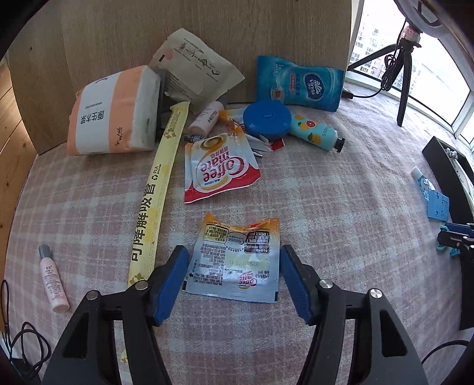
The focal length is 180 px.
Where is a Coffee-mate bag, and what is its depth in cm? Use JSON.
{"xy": [219, 166], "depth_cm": 14.9}
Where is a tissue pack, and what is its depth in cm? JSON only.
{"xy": [115, 115], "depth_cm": 12.4}
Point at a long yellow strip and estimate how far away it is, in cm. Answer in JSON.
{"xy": [157, 192], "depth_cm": 12.9}
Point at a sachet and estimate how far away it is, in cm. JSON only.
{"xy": [235, 264], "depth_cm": 11.6}
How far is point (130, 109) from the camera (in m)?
0.125
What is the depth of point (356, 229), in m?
0.130
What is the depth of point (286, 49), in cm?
15.2
